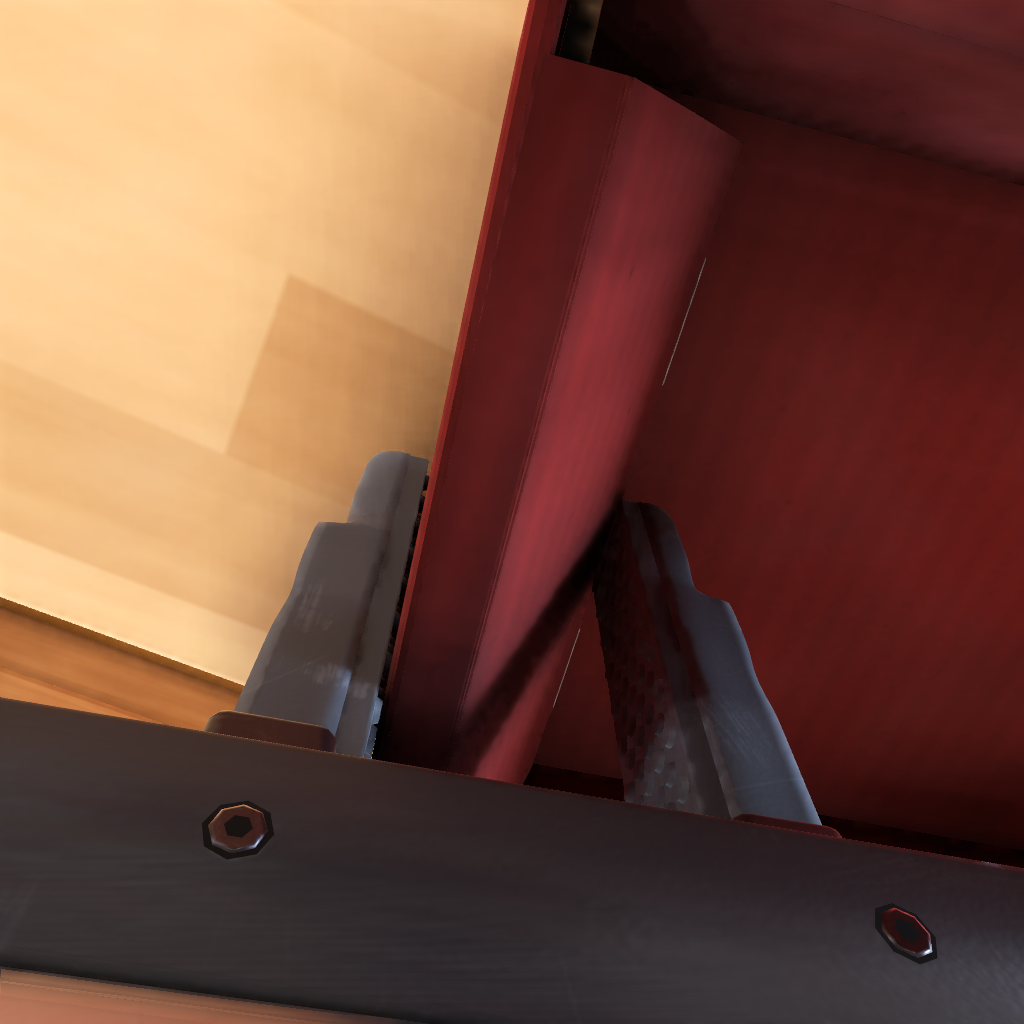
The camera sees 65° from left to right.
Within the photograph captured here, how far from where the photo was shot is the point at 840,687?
19.0cm

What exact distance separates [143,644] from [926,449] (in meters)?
0.177

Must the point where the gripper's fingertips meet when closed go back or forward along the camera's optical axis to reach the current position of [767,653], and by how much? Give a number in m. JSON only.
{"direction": "forward", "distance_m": 0.032}

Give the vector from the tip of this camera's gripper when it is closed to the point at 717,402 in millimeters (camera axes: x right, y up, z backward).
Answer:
(39, 23, -3)

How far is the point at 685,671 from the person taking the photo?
107 mm

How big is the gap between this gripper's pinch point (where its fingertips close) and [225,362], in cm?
6.4

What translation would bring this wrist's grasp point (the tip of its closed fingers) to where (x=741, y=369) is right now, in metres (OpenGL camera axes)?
(0.043, 0.029, 0.000)

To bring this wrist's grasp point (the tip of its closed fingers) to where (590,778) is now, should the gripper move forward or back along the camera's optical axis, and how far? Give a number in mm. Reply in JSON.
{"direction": "forward", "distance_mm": 50}

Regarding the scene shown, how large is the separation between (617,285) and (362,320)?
0.267 ft

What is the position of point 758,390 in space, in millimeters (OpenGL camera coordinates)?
(47, 23, -155)

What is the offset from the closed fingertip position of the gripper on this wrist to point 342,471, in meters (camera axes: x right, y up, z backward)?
(-0.036, 0.011, -0.015)

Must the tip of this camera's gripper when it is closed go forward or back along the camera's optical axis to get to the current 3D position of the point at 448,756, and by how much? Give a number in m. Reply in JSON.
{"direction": "back", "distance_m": 0.057}

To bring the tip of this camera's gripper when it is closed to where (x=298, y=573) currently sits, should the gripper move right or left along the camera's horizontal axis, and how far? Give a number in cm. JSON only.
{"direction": "left", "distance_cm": 2.8}

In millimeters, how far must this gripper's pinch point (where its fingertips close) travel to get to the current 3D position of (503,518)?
73

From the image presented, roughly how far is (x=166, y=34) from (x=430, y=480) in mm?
100

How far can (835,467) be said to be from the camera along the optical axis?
0.162 m

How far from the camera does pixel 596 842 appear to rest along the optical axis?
6.2cm

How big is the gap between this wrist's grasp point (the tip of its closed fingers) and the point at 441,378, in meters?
0.032

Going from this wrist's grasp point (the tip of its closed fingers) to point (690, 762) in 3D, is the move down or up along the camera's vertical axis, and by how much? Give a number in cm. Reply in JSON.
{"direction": "down", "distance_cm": 2.6}

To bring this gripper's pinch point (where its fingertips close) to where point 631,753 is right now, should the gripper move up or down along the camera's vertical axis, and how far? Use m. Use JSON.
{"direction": "down", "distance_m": 0.031}
